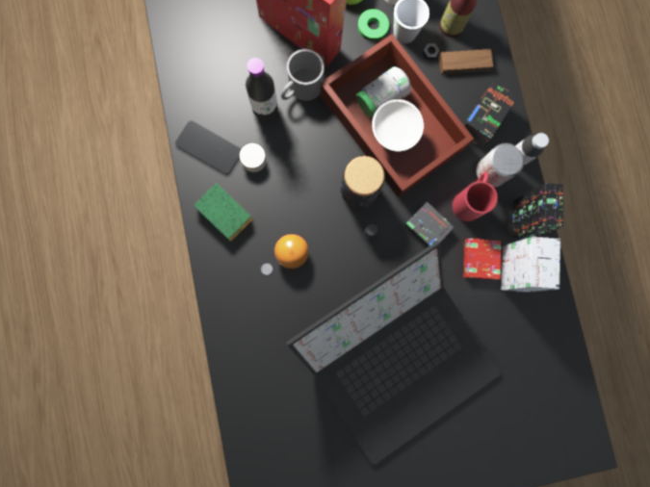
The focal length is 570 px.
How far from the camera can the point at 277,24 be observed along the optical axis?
1.315 meters

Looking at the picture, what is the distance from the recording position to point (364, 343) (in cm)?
125.6

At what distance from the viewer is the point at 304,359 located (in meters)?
1.153

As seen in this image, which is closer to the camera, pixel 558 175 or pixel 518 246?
pixel 518 246

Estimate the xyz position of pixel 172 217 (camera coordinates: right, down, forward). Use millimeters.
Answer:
(-559, -98, 2124)

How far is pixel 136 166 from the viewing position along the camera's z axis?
84.37 inches

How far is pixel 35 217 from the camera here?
6.929ft

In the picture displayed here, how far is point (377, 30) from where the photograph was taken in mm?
1334

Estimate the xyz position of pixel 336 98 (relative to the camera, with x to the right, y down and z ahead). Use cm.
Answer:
(2.6, -32.0, 125.4)

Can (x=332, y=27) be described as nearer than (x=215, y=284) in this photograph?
Yes

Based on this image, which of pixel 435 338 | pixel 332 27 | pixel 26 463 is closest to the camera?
pixel 332 27

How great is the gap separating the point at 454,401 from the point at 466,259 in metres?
0.314

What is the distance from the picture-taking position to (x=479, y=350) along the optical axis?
1.259m

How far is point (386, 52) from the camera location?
132.6 cm

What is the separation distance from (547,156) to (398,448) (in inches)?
55.84

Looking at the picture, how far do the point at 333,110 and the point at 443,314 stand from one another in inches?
20.72

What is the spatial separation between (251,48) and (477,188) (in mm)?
616
